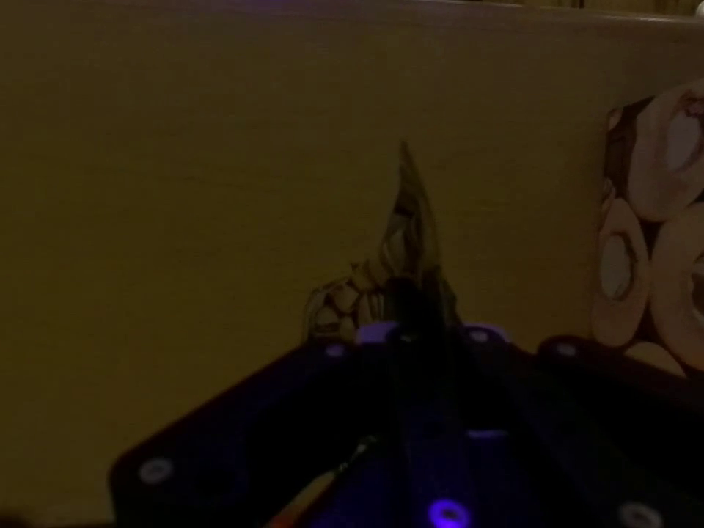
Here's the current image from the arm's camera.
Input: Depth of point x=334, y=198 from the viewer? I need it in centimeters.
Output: 40.9
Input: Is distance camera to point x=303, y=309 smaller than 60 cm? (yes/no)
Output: Yes.
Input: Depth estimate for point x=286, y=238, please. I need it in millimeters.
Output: 406
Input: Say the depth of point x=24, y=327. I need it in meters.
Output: 0.385
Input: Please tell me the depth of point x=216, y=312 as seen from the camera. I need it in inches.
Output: 15.9
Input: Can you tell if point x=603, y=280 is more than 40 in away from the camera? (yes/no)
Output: No.
